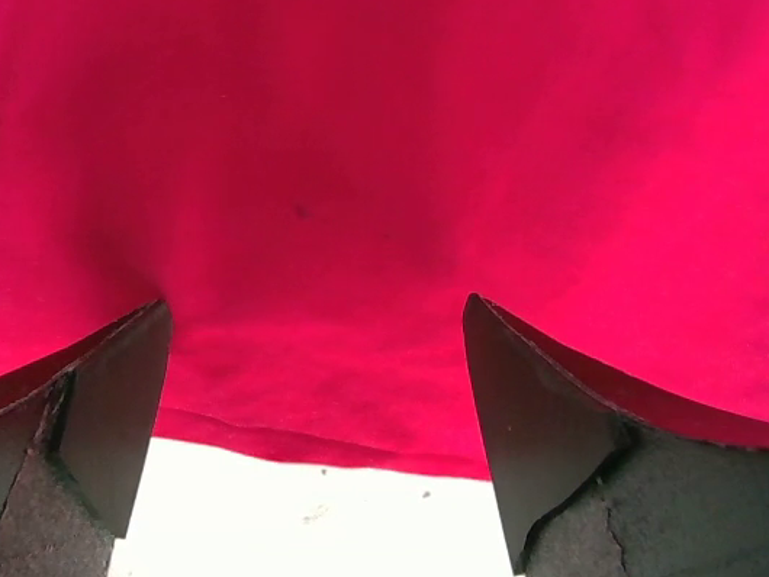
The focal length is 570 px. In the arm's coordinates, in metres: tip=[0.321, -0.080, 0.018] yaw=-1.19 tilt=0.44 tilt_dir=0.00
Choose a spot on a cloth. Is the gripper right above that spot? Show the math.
Cloth: pixel (306, 119)
Going straight down, the gripper lands at: (310, 303)
Error right in the image ~ 0.000 m
Error up in the image ~ 0.051 m
Image right, in the arm's axes = (cos(yaw), sin(yaw)) = (cos(-1.19), sin(-1.19)) = (0.372, -0.928)
Image up, in the arm's axes = (-sin(yaw), cos(yaw)) = (0.928, 0.372)
Move = error right * image right + error up * image up = 0.000 * (0.372, -0.928) + 0.051 * (0.928, 0.372) = (0.047, 0.019) m
Goal = tip + move = (0.321, -0.080) + (0.047, 0.019) = (0.368, -0.061) m
Length of the move = sqrt(0.047**2 + 0.019**2) = 0.051 m
Lined up (within 0.02 m)? 0.051 >= 0.02, so no
